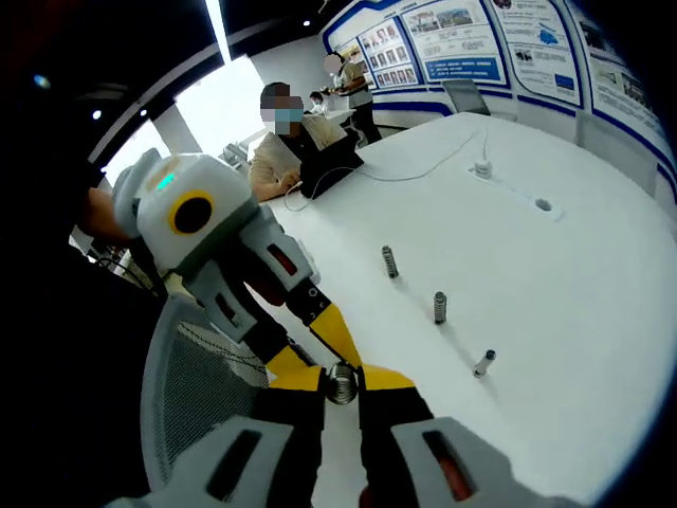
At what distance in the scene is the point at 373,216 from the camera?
463mm

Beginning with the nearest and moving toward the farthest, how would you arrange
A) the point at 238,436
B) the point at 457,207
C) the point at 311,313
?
the point at 238,436 → the point at 311,313 → the point at 457,207

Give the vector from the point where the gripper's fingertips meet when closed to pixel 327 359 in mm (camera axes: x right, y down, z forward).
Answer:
(-25, 69, 153)

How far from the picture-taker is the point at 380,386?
7.9 centimetres

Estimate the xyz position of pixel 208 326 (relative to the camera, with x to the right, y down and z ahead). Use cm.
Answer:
(-22.0, 10.6, 30.7)

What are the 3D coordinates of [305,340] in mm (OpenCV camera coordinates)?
(-56, 116, 313)

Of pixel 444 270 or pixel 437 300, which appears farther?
pixel 444 270

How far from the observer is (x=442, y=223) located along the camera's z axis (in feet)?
1.23

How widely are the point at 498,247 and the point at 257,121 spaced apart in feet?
14.58

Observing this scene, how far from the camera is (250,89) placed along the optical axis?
2918 mm

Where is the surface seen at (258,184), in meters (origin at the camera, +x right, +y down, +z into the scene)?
(-0.328, -0.301, 0.787)

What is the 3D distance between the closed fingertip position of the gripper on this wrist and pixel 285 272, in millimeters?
69

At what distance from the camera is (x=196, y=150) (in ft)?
10.43

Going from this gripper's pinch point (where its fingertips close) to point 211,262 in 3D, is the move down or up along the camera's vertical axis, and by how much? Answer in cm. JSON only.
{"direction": "up", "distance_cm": 6.1}

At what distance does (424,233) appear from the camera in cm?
37.5

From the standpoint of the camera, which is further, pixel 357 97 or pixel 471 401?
pixel 357 97

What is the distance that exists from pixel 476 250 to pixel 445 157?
1.237 feet

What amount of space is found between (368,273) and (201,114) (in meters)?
4.53

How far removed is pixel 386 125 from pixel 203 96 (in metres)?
3.39

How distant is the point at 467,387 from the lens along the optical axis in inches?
7.50

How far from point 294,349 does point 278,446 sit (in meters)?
0.08

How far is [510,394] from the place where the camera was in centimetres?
16.0

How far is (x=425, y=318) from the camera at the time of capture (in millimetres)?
272

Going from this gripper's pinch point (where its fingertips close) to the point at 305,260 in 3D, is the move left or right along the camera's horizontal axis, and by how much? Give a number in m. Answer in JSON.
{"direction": "left", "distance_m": 0.028}

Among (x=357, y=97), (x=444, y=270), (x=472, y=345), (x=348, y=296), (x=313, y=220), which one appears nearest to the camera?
(x=472, y=345)

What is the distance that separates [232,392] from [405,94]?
3.46 metres

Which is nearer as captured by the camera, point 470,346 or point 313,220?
point 470,346
